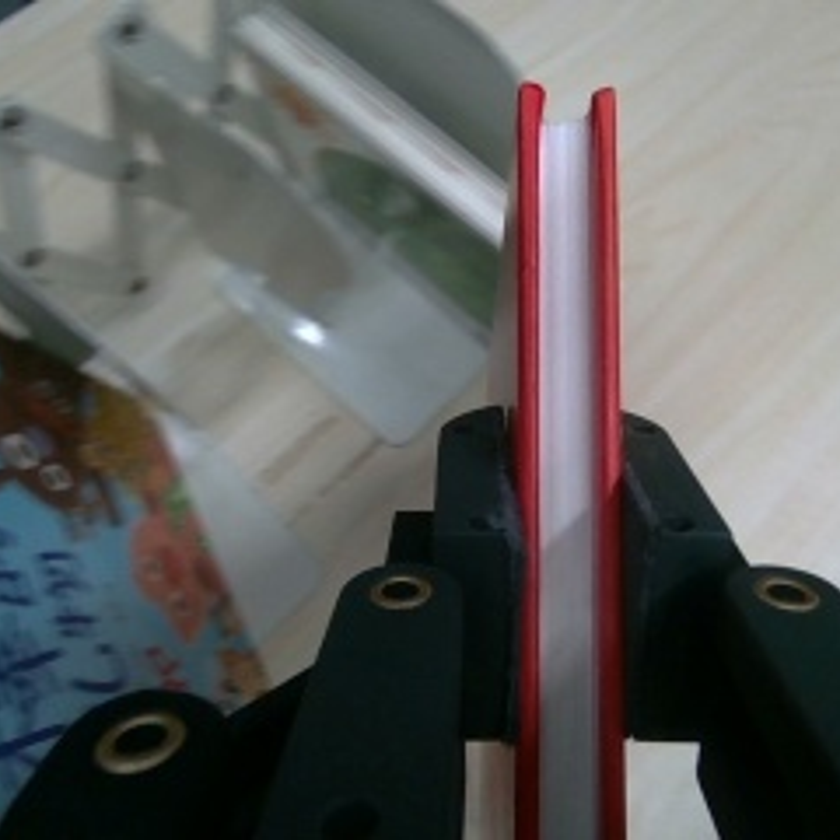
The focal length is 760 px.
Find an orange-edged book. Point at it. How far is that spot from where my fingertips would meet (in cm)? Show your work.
Where the fingertips would meet: at (544, 470), depth ≈ 11.4 cm
Orange-edged book: at (554, 369), depth ≈ 9.5 cm
Forward = object depth − fingertip depth = 9.5 − 11.4 = -1.9 cm
Right of the fingertips ≈ 0.0 cm
Down from the fingertips ≈ -1.4 cm
Total distance = √(forward² + right² + down²) = √((-1.9)² + 0.0² + (-1.4)²) = 2.4 cm
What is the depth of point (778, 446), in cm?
37.7
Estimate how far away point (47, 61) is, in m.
0.429
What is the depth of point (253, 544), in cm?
34.8
